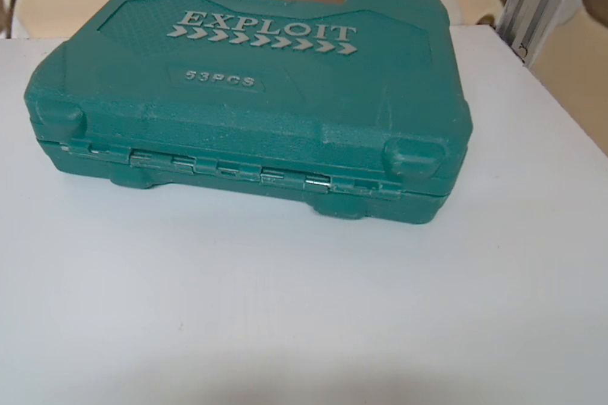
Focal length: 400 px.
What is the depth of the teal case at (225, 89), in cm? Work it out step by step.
Actual size: about 24.4 cm
Edges: (34, 72), (469, 112)
Size in the image = sqrt((469 - 34)^2 + (112 - 72)^2) = 437 px
Depth = focal length * actual size / size in the image = 400 * 24.4 / 437 = 22.3 cm
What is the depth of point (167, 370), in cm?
18.3
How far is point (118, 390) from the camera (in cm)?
17.7
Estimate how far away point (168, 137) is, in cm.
22.1
